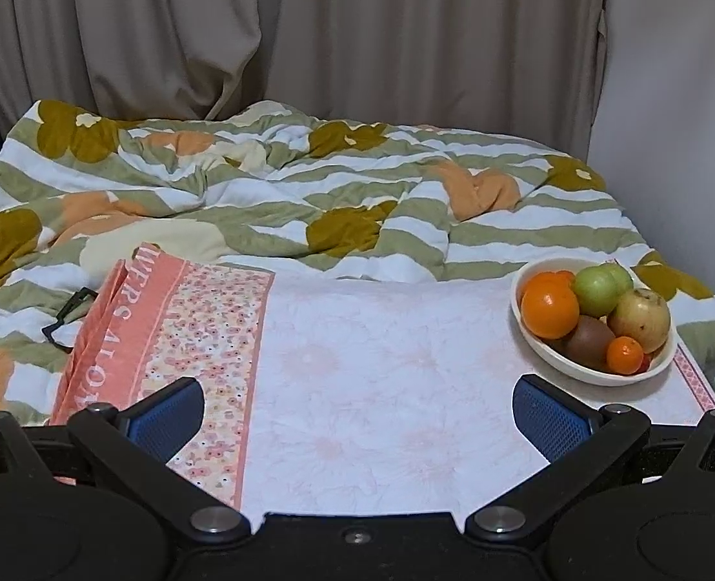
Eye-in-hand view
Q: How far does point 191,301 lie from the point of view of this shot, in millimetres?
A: roughly 509 millimetres
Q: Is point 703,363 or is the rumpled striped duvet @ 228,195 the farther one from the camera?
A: the rumpled striped duvet @ 228,195
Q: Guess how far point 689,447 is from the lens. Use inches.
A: roughly 2.9 inches
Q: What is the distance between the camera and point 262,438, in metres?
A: roughly 0.385 metres
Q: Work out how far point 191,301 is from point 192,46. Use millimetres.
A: roughly 1055 millimetres
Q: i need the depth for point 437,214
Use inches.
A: roughly 38.1 inches
